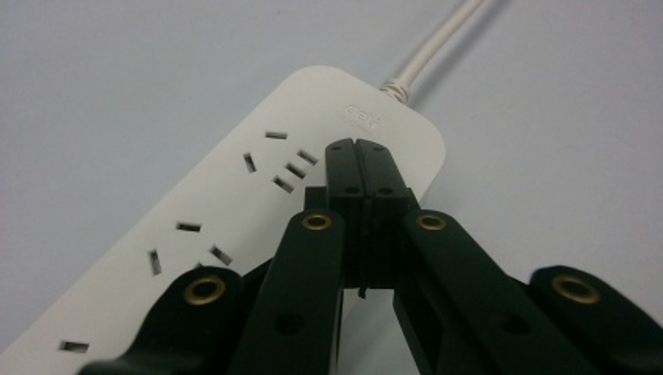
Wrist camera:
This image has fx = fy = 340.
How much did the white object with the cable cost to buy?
I can't tell what it cost, because the photo doesn't show a price.
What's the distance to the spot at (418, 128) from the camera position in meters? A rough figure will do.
0.12 metres
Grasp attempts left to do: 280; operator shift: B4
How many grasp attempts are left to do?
There are 280 grasp attempts left to do.
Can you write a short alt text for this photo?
A black robotic gripper with closed jaws over a white power strip on a plain pale surface.
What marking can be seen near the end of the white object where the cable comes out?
There is a faint raised logo on the white plastic near the cable.
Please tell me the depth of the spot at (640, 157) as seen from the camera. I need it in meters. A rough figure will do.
0.16 metres
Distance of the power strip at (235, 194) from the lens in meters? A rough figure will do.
0.11 metres
